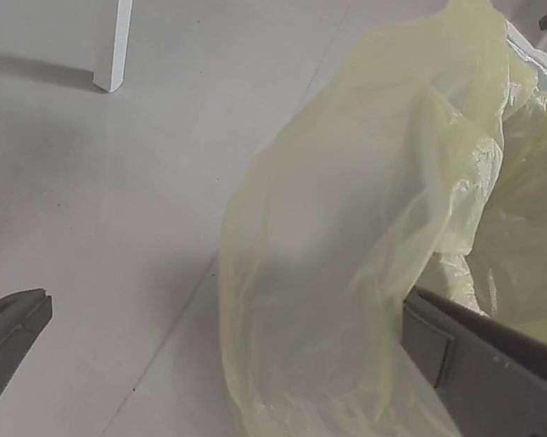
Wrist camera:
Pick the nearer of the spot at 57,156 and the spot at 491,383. The spot at 491,383
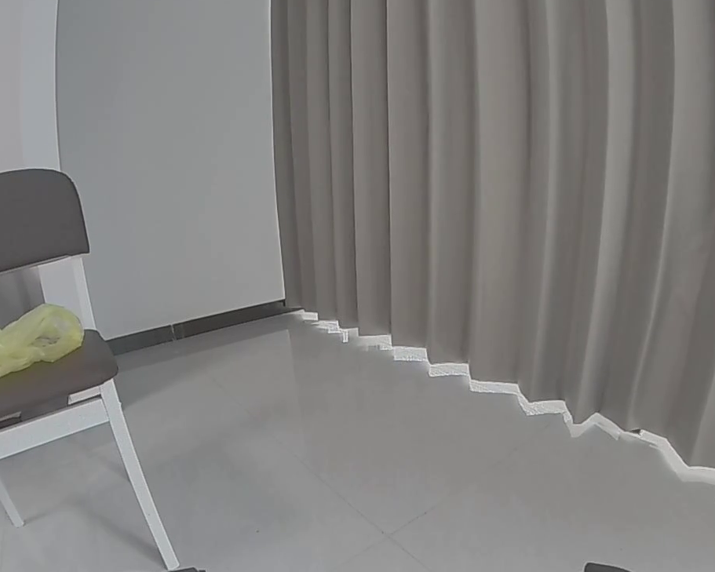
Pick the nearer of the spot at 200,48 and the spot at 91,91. The spot at 91,91
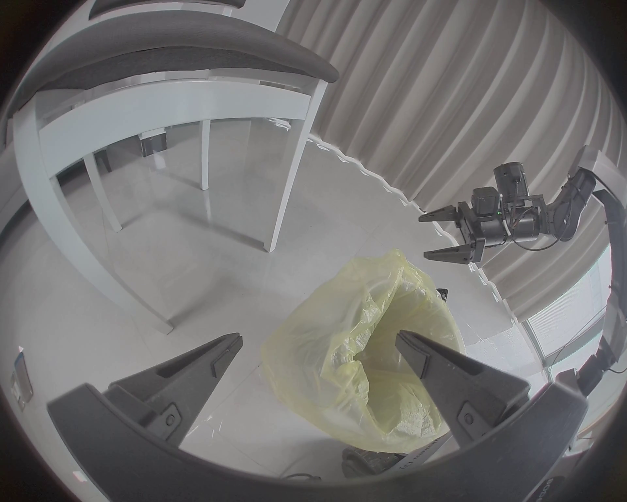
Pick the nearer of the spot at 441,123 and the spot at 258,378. The spot at 258,378
